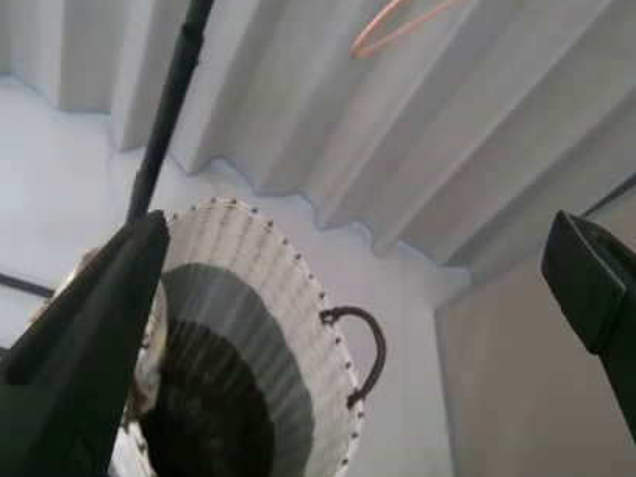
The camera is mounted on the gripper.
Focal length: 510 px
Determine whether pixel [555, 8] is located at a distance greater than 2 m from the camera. no
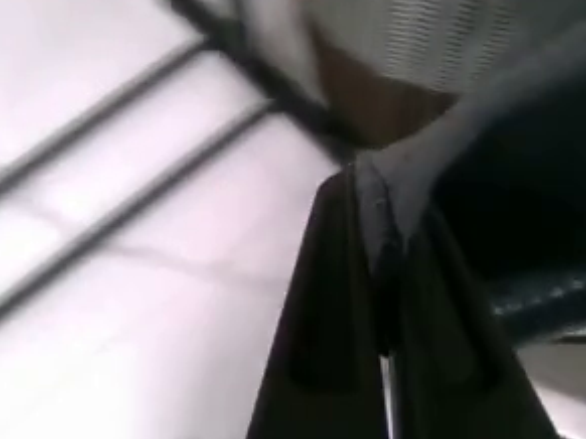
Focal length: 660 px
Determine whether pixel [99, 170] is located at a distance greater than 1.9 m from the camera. no
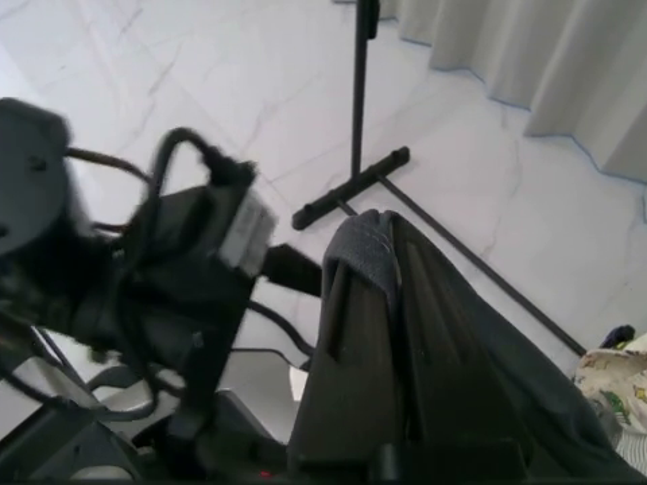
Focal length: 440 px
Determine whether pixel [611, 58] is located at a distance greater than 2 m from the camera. no
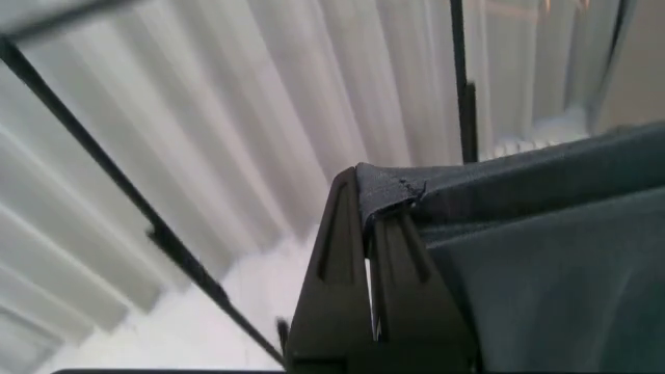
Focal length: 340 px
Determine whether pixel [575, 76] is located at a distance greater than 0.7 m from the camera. yes
